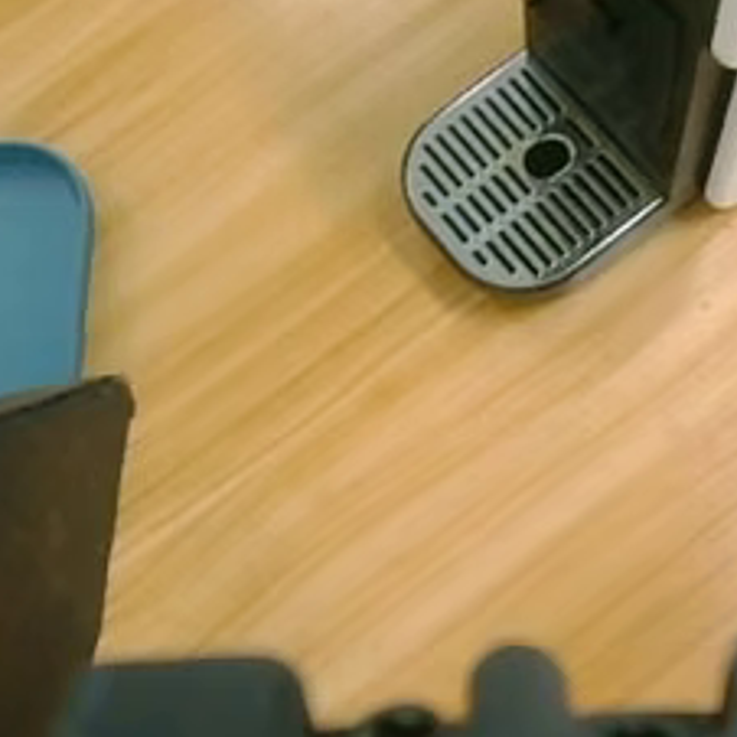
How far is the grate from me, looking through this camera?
Roughly 36cm from the viewpoint.
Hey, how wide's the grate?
7cm
